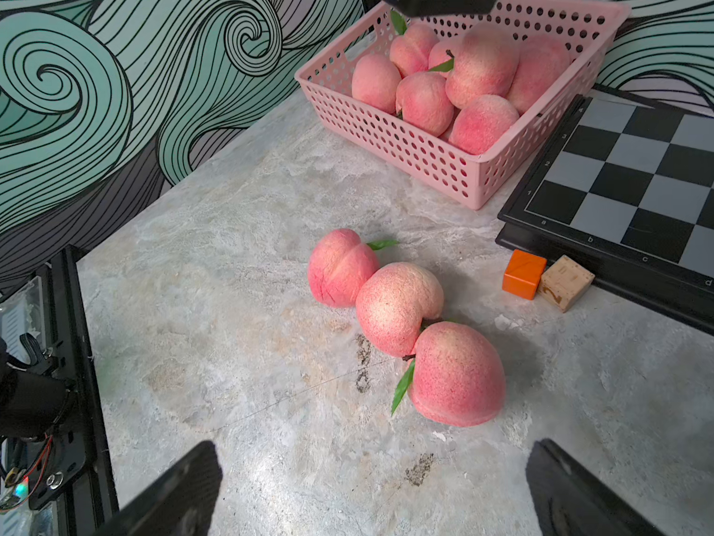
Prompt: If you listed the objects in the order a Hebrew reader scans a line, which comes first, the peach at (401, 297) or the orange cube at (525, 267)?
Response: the orange cube

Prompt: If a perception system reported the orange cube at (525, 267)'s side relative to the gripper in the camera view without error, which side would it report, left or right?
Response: right

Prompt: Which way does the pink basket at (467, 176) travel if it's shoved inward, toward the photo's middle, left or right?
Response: left

